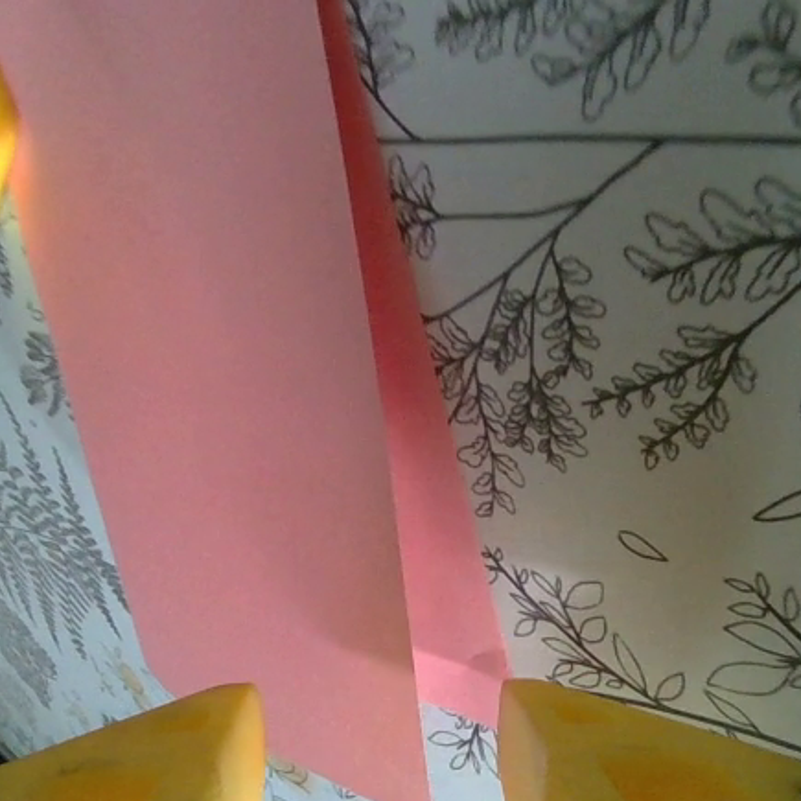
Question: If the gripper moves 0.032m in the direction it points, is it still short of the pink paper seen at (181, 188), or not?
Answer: Yep.

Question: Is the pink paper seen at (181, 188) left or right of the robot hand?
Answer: Left.

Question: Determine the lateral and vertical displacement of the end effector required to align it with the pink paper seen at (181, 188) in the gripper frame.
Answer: 0.030m to the left; 0.061m up.

